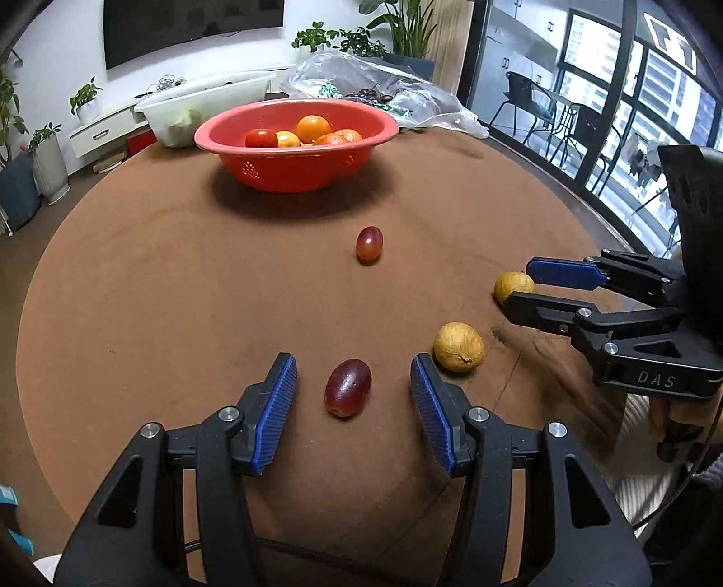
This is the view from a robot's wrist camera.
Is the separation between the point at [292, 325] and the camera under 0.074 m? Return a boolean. False
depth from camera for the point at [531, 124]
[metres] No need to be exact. Looking through the camera, the point at [531, 124] is about 2.09 m away.
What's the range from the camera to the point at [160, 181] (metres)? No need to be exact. The image puts the point at [160, 181] at a depth of 0.25 m.
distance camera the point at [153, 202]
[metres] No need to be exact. The image puts the point at [153, 202] at a depth of 0.23 m.
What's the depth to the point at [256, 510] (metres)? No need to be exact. The point at [256, 510] appears at a camera distance of 0.09 m.
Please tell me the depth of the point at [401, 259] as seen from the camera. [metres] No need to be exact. The z-distance from the camera to the point at [401, 259] is 0.19 m.
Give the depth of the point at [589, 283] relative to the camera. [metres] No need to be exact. The distance between the lens and the point at [589, 283] is 0.14 m.
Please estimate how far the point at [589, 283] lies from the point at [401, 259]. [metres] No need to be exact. The actual distance between the point at [589, 283] and the point at [401, 259] is close to 0.14 m.
